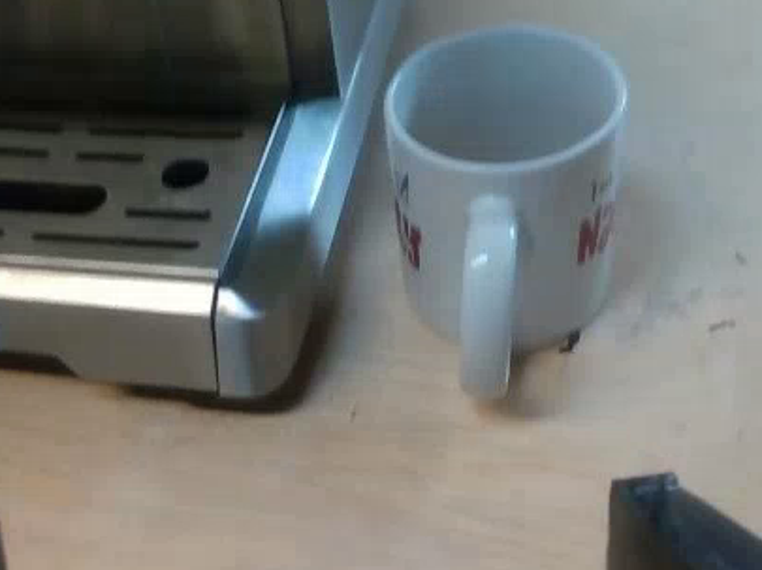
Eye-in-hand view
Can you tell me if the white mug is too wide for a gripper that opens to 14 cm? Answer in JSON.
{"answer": false}
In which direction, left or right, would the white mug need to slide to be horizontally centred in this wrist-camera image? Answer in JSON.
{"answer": "left"}
